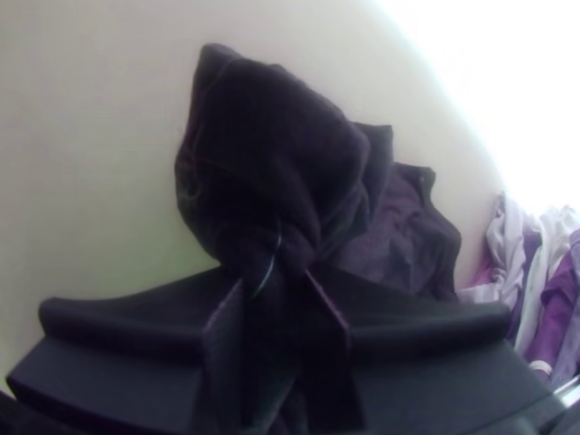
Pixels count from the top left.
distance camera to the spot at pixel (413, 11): 15.1 in
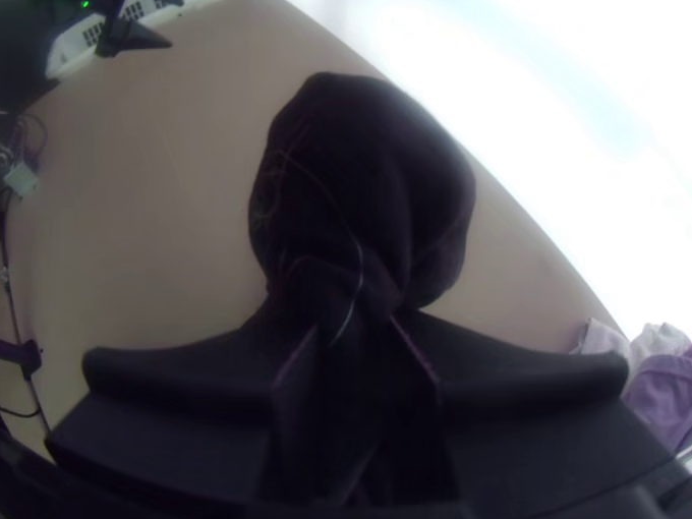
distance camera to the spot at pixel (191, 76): 21.1 in
